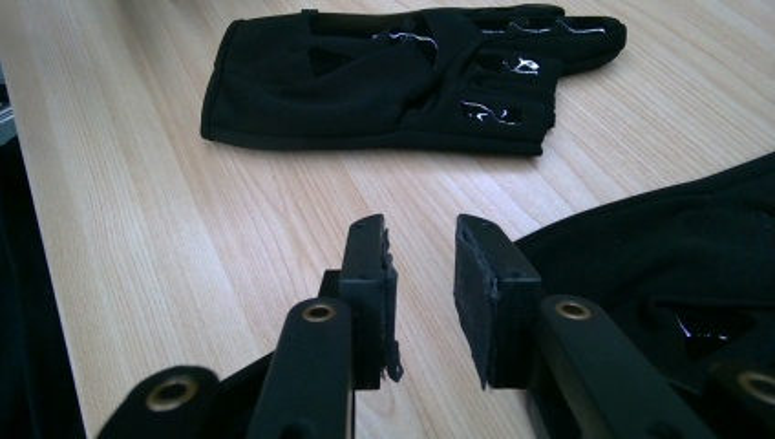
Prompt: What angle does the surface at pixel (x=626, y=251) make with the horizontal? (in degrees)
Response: approx. 19°

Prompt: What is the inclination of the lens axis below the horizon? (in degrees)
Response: approx. 66°

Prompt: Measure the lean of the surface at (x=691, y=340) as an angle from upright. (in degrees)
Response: approx. 86°

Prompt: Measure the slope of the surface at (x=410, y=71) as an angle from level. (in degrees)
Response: approx. 3°

